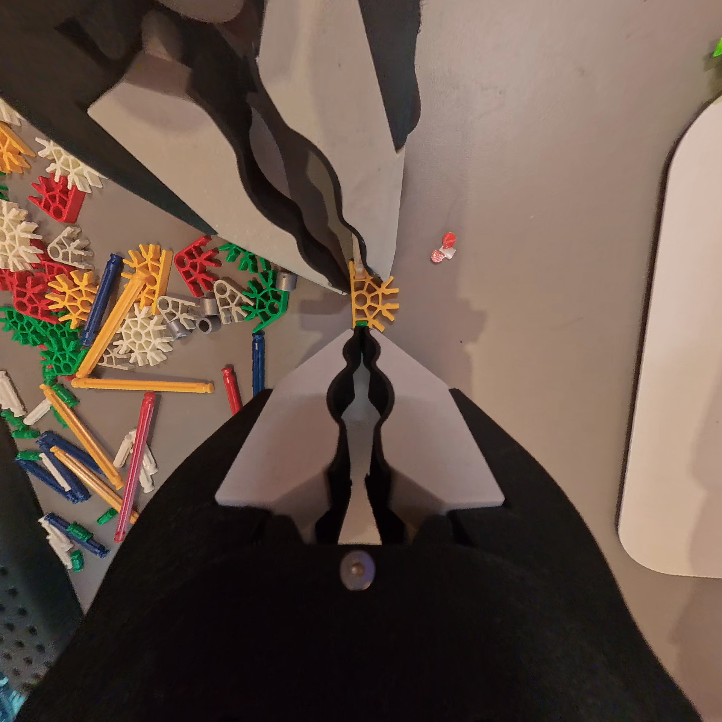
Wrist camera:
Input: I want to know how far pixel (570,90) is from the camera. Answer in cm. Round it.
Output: Approx. 12 cm.
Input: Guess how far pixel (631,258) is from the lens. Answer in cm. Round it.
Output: Approx. 13 cm.
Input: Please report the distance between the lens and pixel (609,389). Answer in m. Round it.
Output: Approx. 0.15 m.
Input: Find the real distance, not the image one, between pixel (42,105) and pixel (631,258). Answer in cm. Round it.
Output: Approx. 20 cm.
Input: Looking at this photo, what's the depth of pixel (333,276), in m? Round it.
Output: Approx. 0.13 m.
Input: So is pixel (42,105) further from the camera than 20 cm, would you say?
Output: No.
